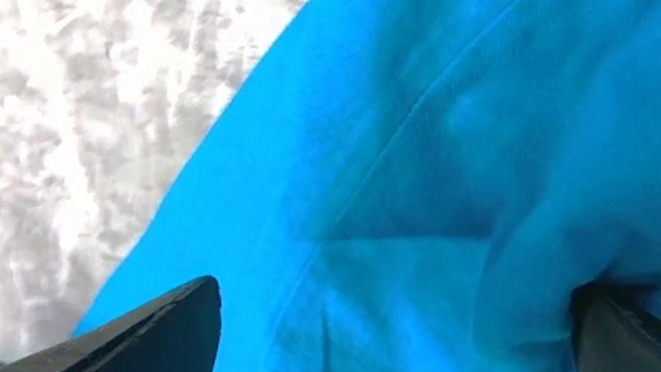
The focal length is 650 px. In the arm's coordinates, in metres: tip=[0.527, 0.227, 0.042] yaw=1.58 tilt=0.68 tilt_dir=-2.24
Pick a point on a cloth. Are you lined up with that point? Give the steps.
Cloth: at (607, 48)
Spot straight below the gripper: (417, 270)
Gap right in the image: about 0.037 m
Gap up in the image: about 0.056 m
Image right, in the arm's axes = (cos(yaw), sin(yaw)) = (cos(1.58), sin(1.58)) = (-0.009, 1.000)
Image up, in the arm's axes = (-sin(yaw), cos(yaw)) = (-1.000, -0.009)
Move = gap right * image right + gap up * image up = 0.037 * (-0.009, 1.000) + 0.056 * (-1.000, -0.009) = (-0.056, 0.036) m
Target = tip + move = (0.527, 0.227) + (-0.056, 0.036) = (0.471, 0.263) m
Length of the move = sqrt((-0.056)^2 + 0.036^2) = 0.067 m
Lined up (within 0.02 m)? 0.067 >= 0.02, so no
